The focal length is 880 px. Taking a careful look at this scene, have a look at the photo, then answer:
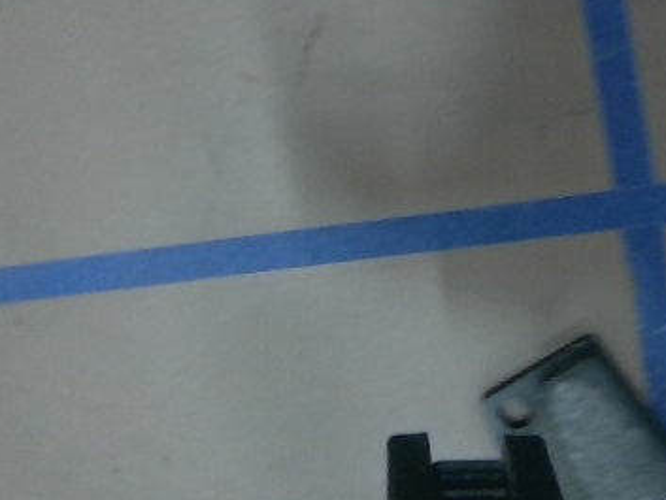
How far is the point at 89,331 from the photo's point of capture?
23.3cm

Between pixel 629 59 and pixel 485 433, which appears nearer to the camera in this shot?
pixel 629 59

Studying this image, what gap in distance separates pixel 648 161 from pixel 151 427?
0.143 m

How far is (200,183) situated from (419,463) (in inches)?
3.92

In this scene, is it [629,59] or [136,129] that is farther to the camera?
[136,129]

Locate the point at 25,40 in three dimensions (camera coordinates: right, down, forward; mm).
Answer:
(-76, -52, 221)

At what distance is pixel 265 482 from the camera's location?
0.241 m

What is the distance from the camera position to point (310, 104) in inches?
8.42

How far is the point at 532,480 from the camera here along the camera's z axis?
14.0 centimetres

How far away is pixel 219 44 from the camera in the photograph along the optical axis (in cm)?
21.4

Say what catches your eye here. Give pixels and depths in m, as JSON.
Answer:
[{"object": "block", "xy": [608, 455], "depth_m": 0.215}]

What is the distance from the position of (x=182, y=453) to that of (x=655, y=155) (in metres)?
0.143

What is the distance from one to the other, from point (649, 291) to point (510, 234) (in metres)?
0.036

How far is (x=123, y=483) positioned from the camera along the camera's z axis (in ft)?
0.811

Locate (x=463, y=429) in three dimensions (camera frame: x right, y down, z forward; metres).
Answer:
(0.033, 0.045, 0.225)

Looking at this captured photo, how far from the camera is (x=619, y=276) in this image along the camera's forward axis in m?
0.207

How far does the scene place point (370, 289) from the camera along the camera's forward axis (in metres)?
0.218
